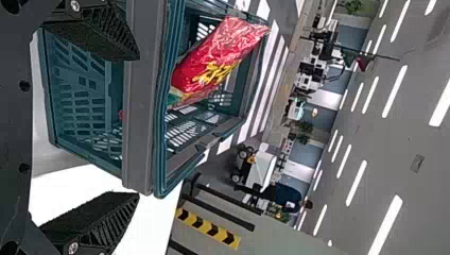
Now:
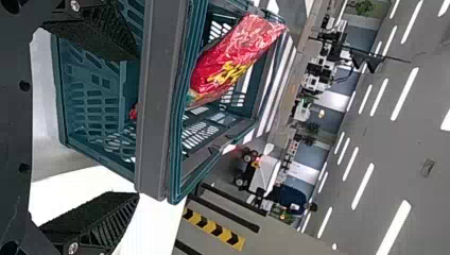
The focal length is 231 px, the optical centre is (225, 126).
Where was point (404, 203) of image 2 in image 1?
[396, 198]
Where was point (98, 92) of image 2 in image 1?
[85, 93]
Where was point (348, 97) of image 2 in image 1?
[341, 95]
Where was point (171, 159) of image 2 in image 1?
[155, 155]
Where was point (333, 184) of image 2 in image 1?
[328, 181]
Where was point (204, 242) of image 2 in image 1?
[200, 243]
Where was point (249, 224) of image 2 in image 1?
[245, 223]
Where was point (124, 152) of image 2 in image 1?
[112, 150]
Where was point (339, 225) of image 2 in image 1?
[334, 222]
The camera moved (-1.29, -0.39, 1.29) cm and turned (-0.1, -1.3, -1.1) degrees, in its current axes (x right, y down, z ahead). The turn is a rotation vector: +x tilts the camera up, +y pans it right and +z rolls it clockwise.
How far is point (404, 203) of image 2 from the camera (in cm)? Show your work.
In image 1: (396, 198)
Lens distortion: small
Without the rotation = (396, 198) rotated by (0.1, 1.3, 1.1) degrees = (403, 202)
Parallax in x = 403 - 404 = -1 px, too small to triangulate
Depth: about 346.8 cm
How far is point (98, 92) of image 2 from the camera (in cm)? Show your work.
In image 1: (85, 93)
Lens distortion: small
Without the rotation = (85, 93) rotated by (0.1, 1.3, 1.1) degrees = (93, 90)
Parallax in x = 93 - 98 = -5 px, too small to triangulate
Depth: about 23.0 cm
